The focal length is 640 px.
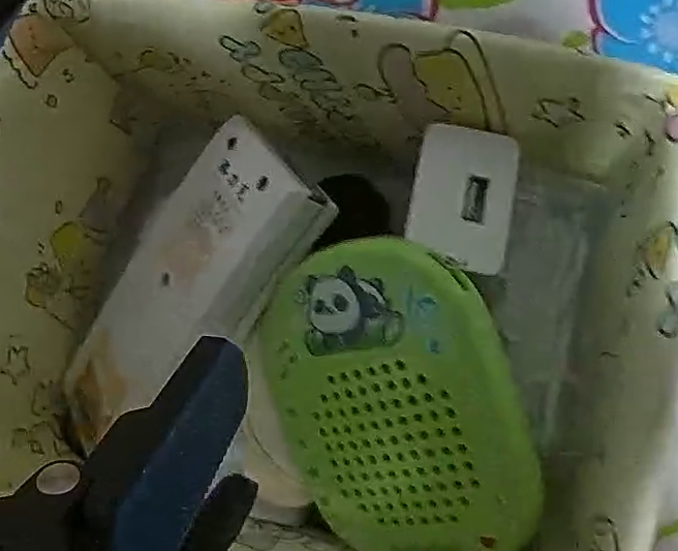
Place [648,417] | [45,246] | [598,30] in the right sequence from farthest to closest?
[598,30] > [45,246] > [648,417]

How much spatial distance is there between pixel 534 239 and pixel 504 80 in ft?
0.154

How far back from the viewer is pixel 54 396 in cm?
21.6

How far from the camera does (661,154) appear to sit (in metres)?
0.136

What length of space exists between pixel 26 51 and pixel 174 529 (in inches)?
5.83

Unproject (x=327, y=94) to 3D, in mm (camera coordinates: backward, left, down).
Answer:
(-180, 4, -52)

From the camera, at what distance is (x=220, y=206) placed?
0.181m

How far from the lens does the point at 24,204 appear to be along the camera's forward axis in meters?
0.189

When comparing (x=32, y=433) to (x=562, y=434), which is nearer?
(x=562, y=434)

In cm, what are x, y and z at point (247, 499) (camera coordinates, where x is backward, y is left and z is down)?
(-12.8, 2.1, 4.7)

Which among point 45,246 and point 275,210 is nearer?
point 275,210

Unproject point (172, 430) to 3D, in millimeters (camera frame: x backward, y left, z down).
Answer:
(-98, 27, 25)

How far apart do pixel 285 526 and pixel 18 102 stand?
15.6 centimetres

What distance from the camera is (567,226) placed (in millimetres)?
174

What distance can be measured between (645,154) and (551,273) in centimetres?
4.4

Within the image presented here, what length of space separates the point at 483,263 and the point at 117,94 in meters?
0.142

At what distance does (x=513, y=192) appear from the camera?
0.164 m

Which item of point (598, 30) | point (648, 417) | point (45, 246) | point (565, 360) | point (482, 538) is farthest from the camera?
point (598, 30)

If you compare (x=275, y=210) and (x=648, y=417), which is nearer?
(x=648, y=417)

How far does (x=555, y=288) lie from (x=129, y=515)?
0.133 metres

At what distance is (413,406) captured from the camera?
15.7cm

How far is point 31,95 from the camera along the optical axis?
0.589 feet

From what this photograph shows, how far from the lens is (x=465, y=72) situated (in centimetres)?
14.9
